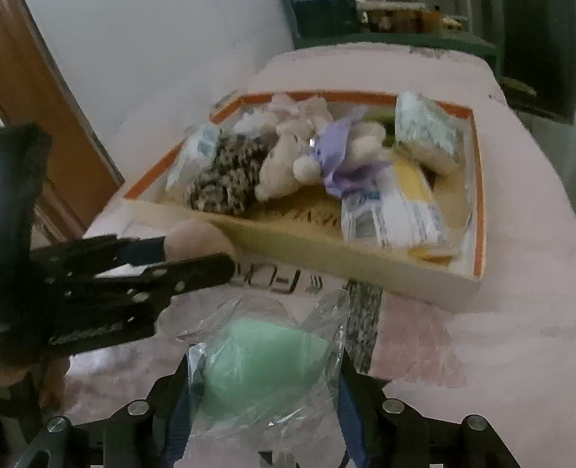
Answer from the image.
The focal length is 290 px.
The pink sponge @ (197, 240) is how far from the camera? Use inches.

7.0

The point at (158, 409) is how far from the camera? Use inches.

2.6

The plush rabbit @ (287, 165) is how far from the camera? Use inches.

8.2

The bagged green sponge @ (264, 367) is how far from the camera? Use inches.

3.3

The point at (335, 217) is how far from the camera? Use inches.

8.3

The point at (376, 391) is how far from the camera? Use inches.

3.1

